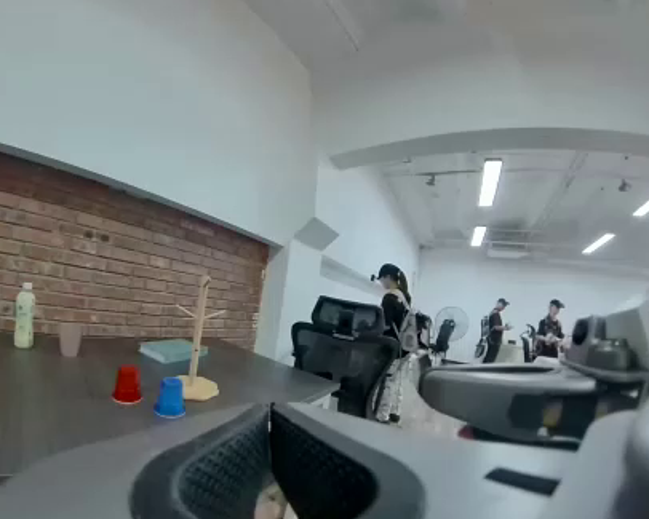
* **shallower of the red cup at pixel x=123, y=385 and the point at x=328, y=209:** red cup at pixel x=123, y=385
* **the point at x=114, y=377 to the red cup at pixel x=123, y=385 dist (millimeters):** 155
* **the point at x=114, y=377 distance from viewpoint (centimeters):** 46.1
